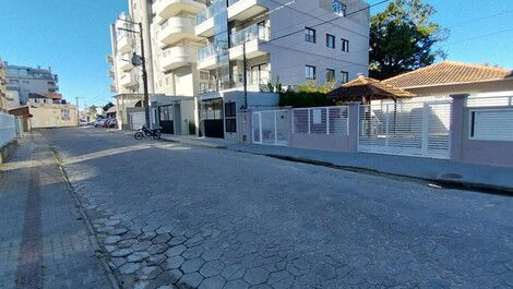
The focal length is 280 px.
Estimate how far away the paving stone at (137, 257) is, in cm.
372.9
